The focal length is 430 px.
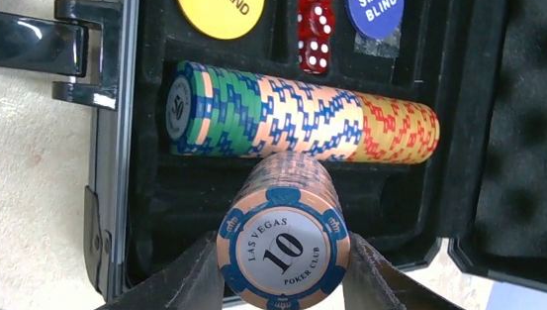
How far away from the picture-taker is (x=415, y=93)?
0.283 metres

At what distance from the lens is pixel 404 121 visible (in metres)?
0.247

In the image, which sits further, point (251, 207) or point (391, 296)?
point (251, 207)

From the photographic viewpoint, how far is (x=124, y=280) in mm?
158

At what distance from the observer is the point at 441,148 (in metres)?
0.277

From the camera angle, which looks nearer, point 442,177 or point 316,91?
point 316,91

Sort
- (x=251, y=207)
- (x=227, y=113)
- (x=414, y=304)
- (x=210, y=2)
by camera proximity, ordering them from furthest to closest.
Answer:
(x=210, y=2) > (x=227, y=113) > (x=251, y=207) > (x=414, y=304)

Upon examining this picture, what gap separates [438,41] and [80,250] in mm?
238

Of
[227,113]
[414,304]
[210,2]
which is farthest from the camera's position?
[210,2]

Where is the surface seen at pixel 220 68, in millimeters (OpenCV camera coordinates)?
(-22, -36, 186)

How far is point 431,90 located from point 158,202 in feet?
0.602

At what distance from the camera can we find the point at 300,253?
0.125m

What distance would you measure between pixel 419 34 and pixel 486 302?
12.50 inches

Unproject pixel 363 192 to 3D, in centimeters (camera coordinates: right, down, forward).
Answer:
(6.1, 2.6, 29.0)

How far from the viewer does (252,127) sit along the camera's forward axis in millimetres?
187

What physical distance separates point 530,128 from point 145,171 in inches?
9.34

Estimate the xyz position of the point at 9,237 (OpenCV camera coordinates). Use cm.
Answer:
(-11.0, 3.4, 17.9)

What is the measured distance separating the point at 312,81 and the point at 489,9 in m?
0.131

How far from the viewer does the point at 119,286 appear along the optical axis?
15.7cm

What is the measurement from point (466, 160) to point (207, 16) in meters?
0.182

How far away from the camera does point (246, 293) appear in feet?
0.418

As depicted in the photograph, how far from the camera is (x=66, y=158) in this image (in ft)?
0.619

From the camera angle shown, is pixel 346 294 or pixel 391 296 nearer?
pixel 391 296
